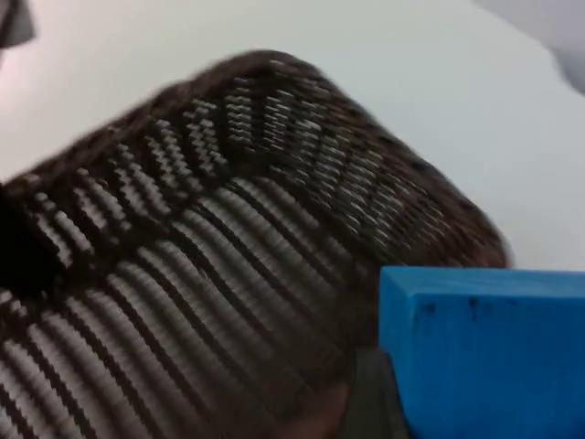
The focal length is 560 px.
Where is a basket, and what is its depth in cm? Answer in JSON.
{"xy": [226, 223], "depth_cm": 47.1}
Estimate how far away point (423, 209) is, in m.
0.397
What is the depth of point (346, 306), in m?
0.424
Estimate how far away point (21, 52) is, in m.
0.587
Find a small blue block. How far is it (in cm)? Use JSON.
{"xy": [484, 345], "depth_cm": 9.0}
